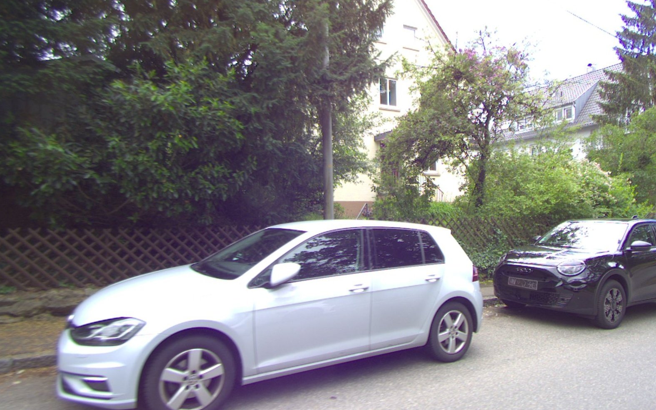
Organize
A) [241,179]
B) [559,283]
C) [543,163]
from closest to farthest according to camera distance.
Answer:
[559,283]
[241,179]
[543,163]

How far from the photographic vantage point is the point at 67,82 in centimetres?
517

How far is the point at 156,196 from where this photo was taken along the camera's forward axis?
5.77 m

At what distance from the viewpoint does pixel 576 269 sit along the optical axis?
214 inches

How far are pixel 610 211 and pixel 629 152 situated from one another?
398 cm

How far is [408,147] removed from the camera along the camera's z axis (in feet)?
37.6

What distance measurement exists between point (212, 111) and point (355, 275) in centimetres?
311

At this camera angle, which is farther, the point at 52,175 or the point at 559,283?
the point at 559,283

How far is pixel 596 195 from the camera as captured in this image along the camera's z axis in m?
10.2

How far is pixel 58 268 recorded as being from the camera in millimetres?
5575

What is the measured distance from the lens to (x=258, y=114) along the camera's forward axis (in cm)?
606

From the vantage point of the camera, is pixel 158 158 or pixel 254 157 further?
pixel 254 157

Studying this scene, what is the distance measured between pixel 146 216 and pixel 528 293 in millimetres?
5885

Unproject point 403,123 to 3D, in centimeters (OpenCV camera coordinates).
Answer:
(204, -210, 1098)

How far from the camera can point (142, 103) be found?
529cm

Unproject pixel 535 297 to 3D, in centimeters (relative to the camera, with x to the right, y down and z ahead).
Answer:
(298, 129, 571)

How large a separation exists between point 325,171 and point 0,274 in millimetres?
4696

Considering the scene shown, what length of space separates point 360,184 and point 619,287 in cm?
1316

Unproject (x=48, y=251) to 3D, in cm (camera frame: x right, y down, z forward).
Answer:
(-410, 67, 623)

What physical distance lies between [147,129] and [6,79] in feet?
4.69

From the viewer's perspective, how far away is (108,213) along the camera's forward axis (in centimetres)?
626

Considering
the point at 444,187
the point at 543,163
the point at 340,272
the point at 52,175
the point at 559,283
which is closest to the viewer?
the point at 340,272
